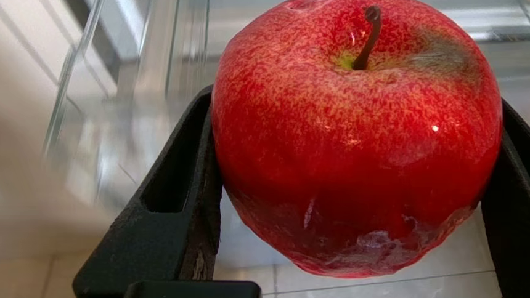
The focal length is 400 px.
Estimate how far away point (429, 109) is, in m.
0.076
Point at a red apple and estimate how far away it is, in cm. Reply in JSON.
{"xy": [355, 149], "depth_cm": 7.3}
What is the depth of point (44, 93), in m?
0.529
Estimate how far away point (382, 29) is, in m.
0.096
